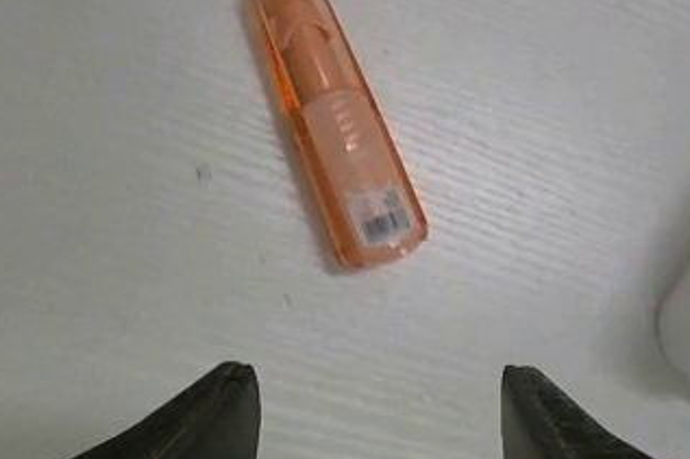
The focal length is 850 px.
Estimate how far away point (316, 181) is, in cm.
23.2
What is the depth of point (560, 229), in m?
0.266
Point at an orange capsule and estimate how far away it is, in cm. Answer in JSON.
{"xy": [364, 190], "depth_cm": 23.1}
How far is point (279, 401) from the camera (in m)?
0.236
